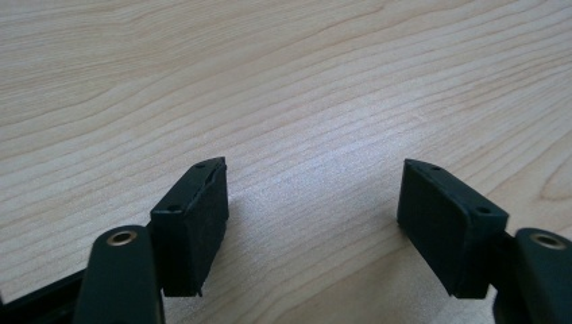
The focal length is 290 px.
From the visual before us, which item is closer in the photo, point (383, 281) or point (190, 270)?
point (190, 270)

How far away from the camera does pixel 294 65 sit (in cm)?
14.7

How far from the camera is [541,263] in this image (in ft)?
0.179

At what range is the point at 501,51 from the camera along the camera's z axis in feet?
0.511

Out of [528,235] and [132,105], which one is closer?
[528,235]

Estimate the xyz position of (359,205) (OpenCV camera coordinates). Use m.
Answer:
(0.027, 0.016, 0.110)

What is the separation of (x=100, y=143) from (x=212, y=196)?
7.5 cm

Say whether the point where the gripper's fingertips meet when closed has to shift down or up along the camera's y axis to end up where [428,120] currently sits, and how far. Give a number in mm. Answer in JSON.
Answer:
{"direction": "up", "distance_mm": 26}

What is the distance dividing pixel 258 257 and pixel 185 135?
0.198 feet

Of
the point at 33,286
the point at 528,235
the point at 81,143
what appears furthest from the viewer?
the point at 81,143

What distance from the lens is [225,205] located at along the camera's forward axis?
99mm

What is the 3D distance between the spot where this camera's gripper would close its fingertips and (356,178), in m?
0.018

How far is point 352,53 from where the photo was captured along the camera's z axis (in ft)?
0.502

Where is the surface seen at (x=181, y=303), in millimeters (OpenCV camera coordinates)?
(-33, 44, 92)

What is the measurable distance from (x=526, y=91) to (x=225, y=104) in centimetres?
14.5

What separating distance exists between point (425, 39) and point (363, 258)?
0.417 ft

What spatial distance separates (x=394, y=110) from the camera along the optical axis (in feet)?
0.439

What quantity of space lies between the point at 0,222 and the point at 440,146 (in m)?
0.171

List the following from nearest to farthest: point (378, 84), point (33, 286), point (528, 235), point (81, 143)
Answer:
point (528, 235)
point (33, 286)
point (81, 143)
point (378, 84)

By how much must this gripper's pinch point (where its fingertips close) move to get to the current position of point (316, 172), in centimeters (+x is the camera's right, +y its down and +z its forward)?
(0.2, -0.4, 0.3)

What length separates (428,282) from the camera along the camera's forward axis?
9.6 cm

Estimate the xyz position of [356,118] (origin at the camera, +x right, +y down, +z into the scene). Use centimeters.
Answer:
(3.2, -2.0, 13.1)

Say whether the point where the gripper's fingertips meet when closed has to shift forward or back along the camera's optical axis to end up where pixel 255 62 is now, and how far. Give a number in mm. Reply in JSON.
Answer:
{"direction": "forward", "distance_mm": 35}

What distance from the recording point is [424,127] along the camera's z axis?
5.08 inches

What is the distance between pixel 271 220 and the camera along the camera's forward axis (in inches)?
4.18

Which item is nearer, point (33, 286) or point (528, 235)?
point (528, 235)
